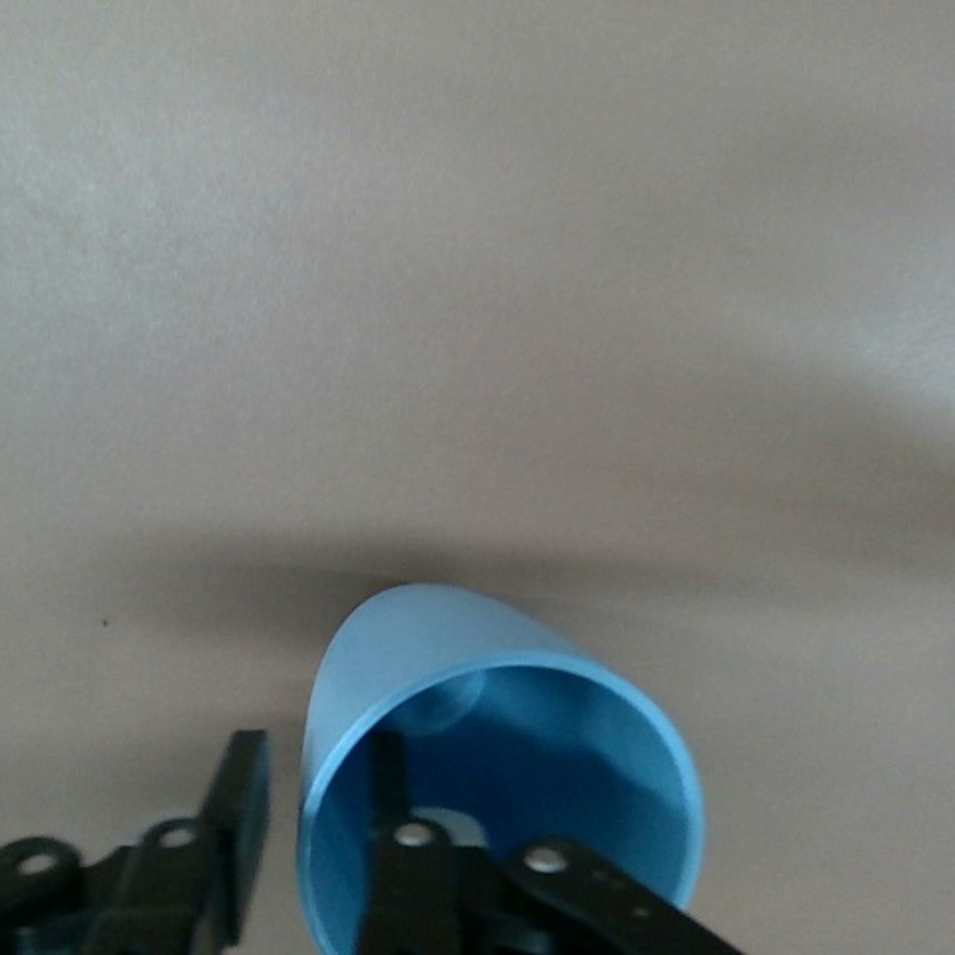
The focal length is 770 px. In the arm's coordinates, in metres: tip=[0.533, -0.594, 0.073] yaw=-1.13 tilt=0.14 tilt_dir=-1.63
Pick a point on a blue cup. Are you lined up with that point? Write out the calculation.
Blue cup: pixel (498, 786)
Going straight down, the gripper lands at: (315, 777)
Gap right in the picture ≈ 0.049 m
Gap up in the picture ≈ -0.024 m
Picture right, in the arm's axes = (cos(yaw), sin(yaw)) = (cos(-1.13), sin(-1.13)) = (0.427, -0.904)
Picture up, in the arm's axes = (-sin(yaw), cos(yaw)) = (0.904, 0.427)
Move = gap right * picture right + gap up * picture up = 0.049 * (0.427, -0.904) + (-0.024) * (0.904, 0.427) = (-0.001, -0.055) m
New position = tip + move = (0.533, -0.594) + (-0.001, -0.055) = (0.532, -0.649) m
Distance to move = sqrt((-0.001)^2 + (-0.055)^2) = 0.055 m
Lined up (within 0.02 m)? 0.055 >= 0.02, so no
